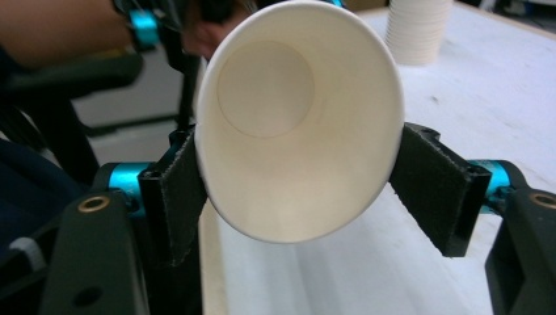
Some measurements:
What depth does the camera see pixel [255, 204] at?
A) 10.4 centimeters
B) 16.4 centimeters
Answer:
A
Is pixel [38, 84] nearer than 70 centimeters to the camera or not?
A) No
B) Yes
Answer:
B
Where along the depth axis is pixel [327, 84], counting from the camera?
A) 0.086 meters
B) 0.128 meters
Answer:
B
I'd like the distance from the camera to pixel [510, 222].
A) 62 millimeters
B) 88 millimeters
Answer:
A
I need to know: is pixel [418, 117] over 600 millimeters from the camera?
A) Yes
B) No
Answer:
B
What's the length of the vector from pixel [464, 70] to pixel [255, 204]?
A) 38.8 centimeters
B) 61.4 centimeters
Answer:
A
